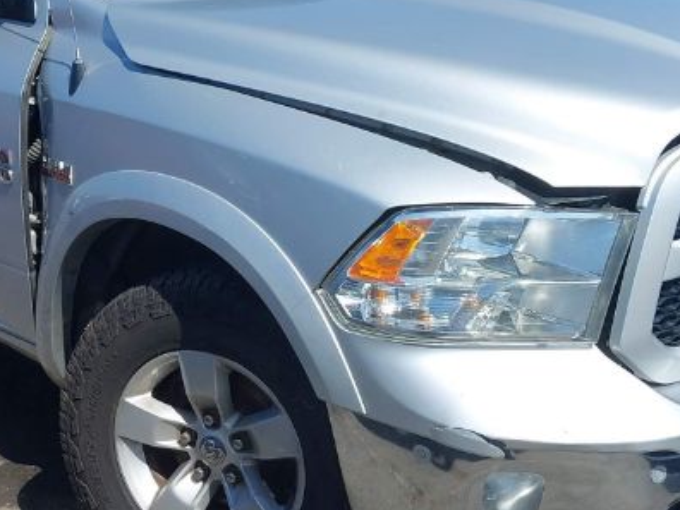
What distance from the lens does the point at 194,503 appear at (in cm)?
276

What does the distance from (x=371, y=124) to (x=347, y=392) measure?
1.73 ft

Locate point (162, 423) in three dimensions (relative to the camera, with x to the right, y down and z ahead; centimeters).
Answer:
(-42, 40, 276)

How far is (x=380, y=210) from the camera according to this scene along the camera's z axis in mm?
2249

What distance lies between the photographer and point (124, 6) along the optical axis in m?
2.84

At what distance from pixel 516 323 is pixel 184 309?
76 cm

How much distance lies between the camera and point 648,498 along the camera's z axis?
227cm

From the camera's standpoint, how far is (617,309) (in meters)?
2.23

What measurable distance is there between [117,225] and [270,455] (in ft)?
2.18

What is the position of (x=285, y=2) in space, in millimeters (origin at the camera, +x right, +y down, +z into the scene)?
(-134, -628, 2909)

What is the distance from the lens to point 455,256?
224 cm

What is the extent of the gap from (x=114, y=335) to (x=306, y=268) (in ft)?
2.07

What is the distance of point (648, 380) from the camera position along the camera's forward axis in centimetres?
228

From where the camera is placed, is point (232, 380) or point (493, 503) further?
point (232, 380)

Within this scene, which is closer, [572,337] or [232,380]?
[572,337]

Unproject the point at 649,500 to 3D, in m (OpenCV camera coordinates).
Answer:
(0.57, 0.45, 2.27)

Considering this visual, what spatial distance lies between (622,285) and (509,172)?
0.95ft

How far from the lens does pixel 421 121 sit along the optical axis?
7.56ft

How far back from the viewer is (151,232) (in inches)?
113

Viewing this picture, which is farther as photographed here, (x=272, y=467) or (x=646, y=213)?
(x=272, y=467)

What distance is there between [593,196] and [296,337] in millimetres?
634
